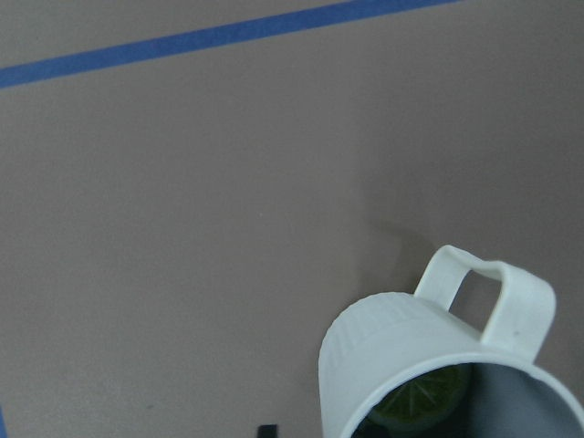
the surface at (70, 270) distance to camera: 22 centimeters
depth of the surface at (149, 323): 22 centimeters
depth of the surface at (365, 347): 17 centimeters
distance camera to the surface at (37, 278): 22 centimeters
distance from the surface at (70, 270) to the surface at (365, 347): 15 centimeters
